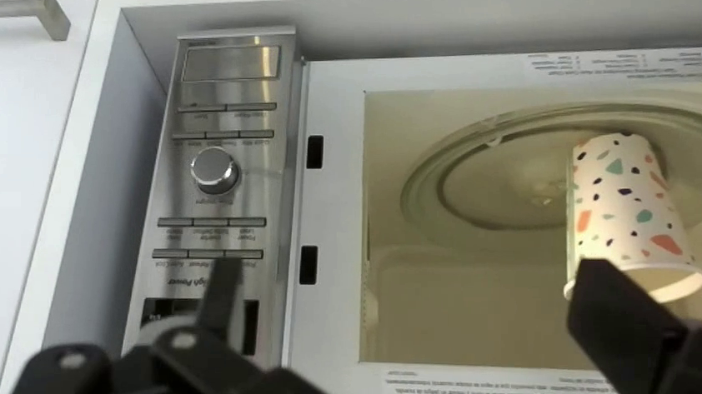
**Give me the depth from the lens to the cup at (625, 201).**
451 millimetres

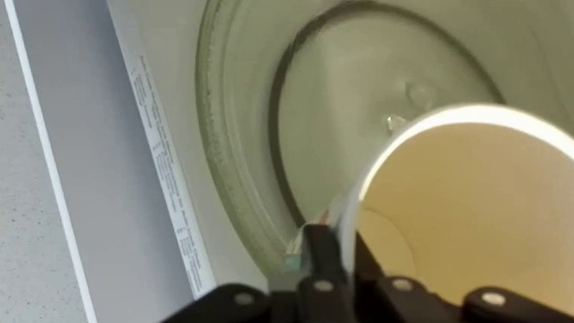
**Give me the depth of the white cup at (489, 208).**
210 millimetres

